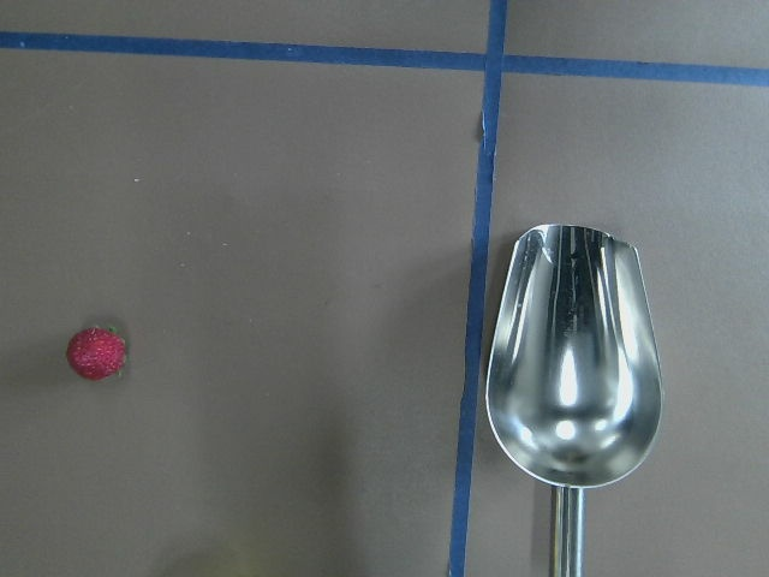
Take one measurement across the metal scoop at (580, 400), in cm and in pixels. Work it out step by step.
Real span ≈ 9.7 cm
Edges: (486, 400), (661, 400)
Span in the image = 661 − 486 = 175 px
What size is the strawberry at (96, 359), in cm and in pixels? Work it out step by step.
Real span ≈ 3.2 cm
Edges: (96, 327), (96, 380)
Span in the image = 380 − 327 = 53 px
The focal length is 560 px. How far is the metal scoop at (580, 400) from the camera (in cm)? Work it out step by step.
Depth = focal length × real span / span in the image = 560 × 9.7 / 175 = 31.0 cm
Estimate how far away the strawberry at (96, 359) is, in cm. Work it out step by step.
Depth = focal length × real span / span in the image = 560 × 3.2 / 53 = 33.8 cm
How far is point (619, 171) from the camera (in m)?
0.33
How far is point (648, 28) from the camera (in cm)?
32.5
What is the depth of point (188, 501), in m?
0.36
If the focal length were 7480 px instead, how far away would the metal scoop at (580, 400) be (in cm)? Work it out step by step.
Depth = focal length × real span / span in the image = 7480 × 9.7 / 175 = 414.6 cm
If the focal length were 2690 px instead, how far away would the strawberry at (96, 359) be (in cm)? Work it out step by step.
Depth = focal length × real span / span in the image = 2690 × 3.2 / 53 = 162.4 cm
